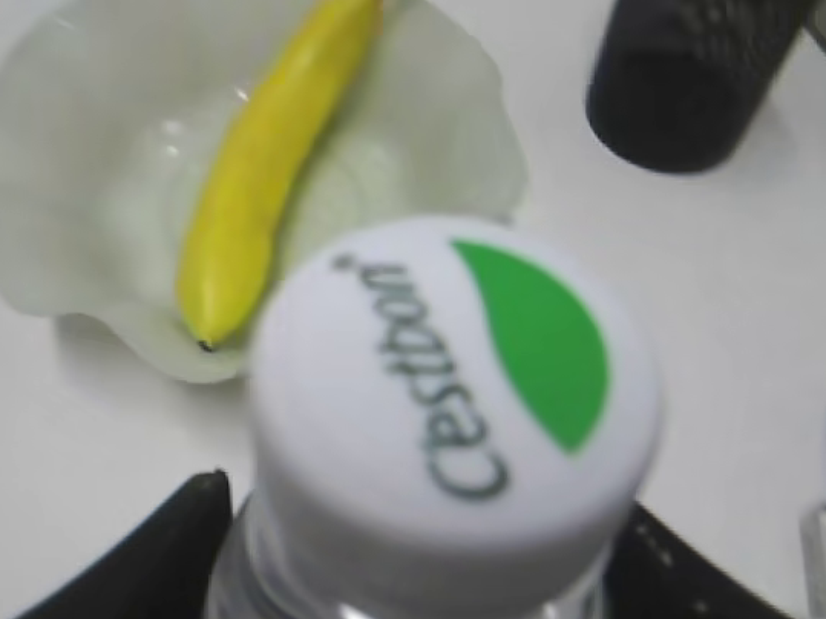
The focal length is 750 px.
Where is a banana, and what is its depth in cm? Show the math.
Position in the image: (227, 255)
Endpoints: (225, 136), (301, 169)
Size in pixels = sqrt((301 - 225)^2 + (169 - 136)^2) = 83 px
Physical size ≈ 3.4 cm
Depth = focal length * physical size / size in pixels = 750 * 3.4 / 83 = 30.7 cm
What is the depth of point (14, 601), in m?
0.257
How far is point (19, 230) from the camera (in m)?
0.286
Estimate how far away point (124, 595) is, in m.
0.082
